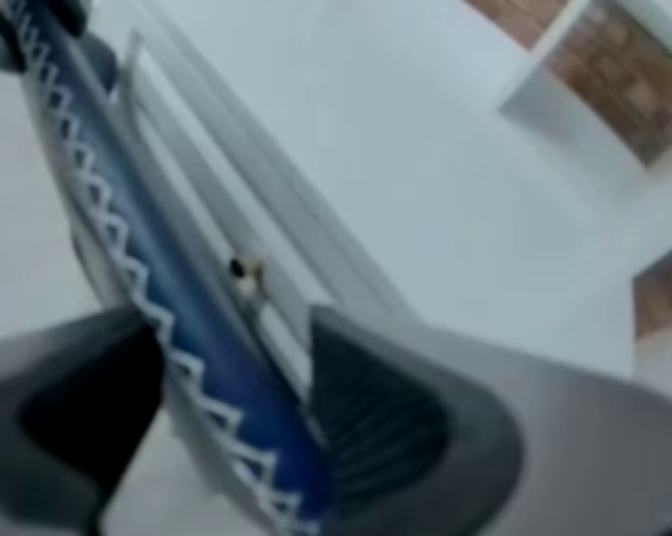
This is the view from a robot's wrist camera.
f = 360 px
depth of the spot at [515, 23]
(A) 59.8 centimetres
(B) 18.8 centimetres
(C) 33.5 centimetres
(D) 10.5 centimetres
A
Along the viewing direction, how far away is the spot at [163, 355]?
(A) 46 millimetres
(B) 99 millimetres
B
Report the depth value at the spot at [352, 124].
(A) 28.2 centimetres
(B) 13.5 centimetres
A
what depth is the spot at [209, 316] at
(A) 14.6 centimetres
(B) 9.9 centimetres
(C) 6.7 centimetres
B
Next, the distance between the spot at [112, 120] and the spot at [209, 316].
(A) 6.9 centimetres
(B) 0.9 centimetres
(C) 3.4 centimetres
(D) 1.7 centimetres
A
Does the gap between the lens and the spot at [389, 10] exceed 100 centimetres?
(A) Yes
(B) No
B
